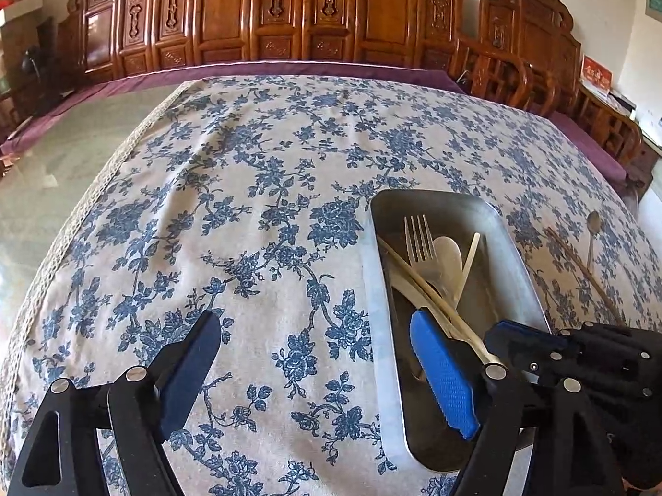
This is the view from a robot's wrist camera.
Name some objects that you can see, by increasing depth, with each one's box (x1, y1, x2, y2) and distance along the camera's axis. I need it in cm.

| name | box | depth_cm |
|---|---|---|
| metal tray | [362, 190, 550, 473] | 15.2 |
| wooden chopstick | [377, 235, 503, 364] | 17.8 |
| spoon | [433, 236, 462, 301] | 23.6 |
| silver fork | [404, 215, 447, 298] | 23.7 |
| wooden chair | [449, 37, 532, 108] | 81.9 |
| purple seat cushion | [1, 60, 464, 155] | 99.4 |

